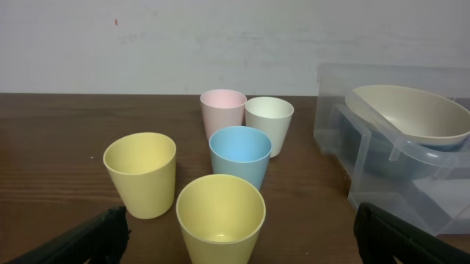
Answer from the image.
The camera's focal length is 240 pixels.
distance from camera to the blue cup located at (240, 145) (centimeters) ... 32.2
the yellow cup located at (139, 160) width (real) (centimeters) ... 6.6
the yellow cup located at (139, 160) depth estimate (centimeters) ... 29.4
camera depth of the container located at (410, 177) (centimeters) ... 24.0
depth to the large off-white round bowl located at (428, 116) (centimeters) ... 40.2
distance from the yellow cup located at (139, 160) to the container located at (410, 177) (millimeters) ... 301
